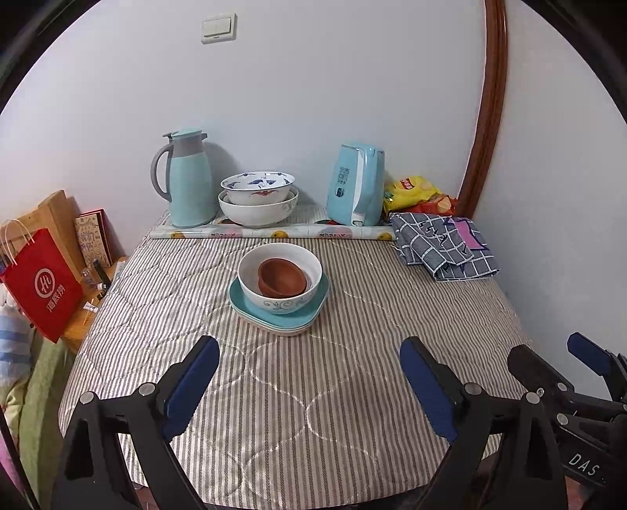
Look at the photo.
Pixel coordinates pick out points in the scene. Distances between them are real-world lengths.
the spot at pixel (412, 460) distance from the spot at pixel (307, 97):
29.2 in
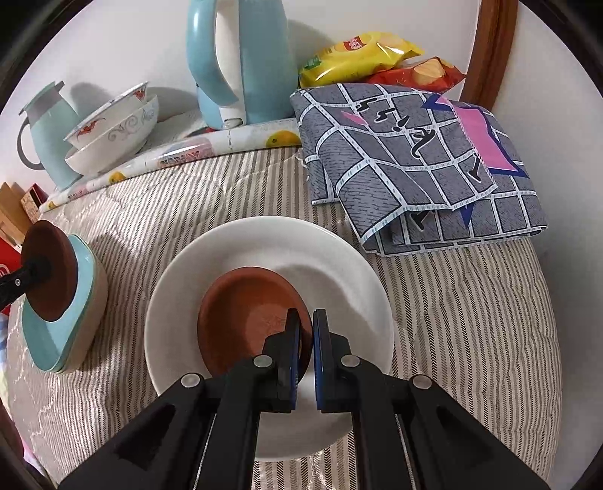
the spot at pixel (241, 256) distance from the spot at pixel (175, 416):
3.7 in
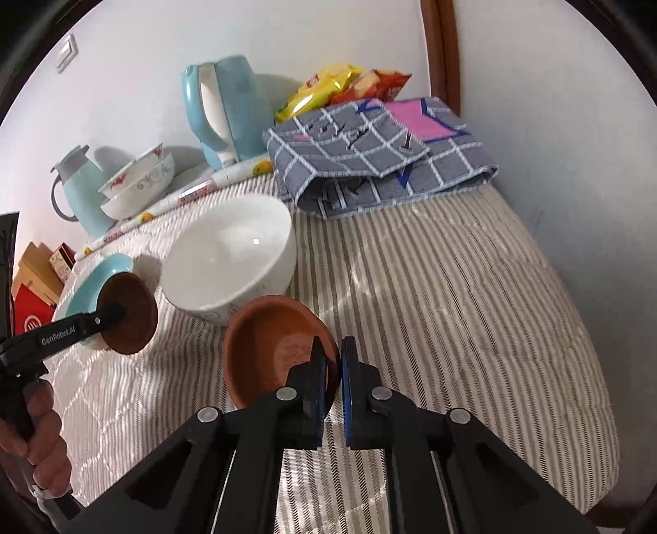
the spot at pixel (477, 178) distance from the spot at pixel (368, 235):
6.2 in
